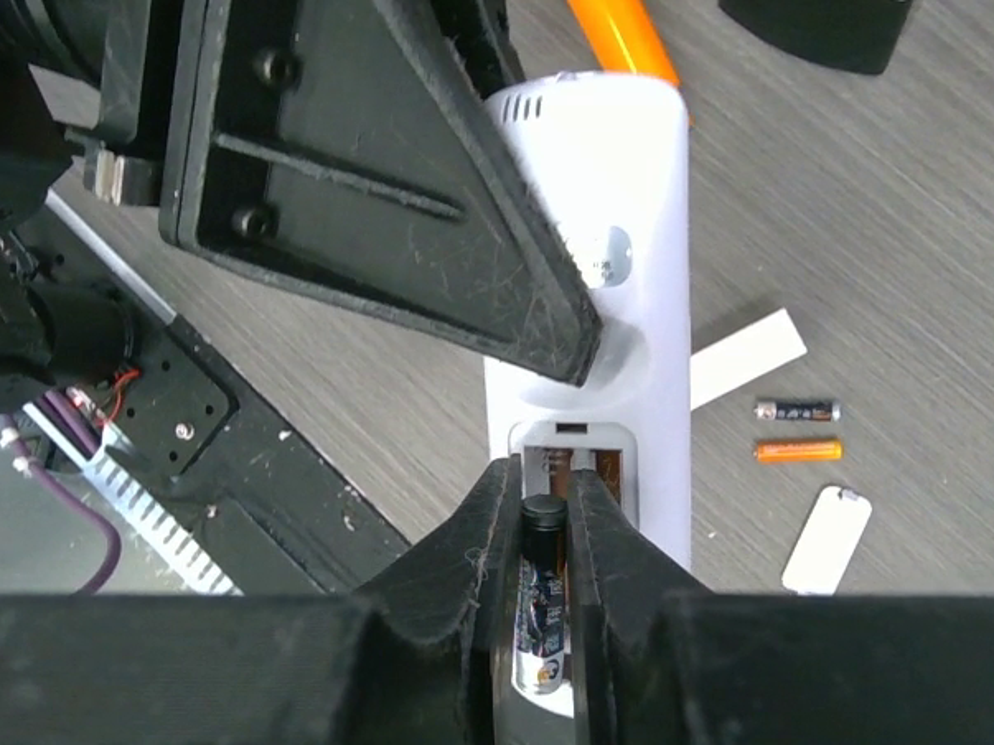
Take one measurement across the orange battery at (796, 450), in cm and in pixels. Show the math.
Physical span ≈ 4.4 cm
Endpoints: (755, 452), (843, 449)
Span in pixels = sqrt((843 - 755)^2 + (452 - 449)^2) = 88 px
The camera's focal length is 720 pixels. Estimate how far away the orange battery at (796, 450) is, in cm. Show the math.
Distance from the camera = focal length * physical span / span in pixels = 720 * 4.4 / 88 = 36.0 cm
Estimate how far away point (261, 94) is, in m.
0.134
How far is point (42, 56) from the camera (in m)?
0.166
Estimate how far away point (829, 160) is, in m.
0.366
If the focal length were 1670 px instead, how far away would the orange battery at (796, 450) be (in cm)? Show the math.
Distance from the camera = focal length * physical span / span in pixels = 1670 * 4.4 / 88 = 83.5 cm
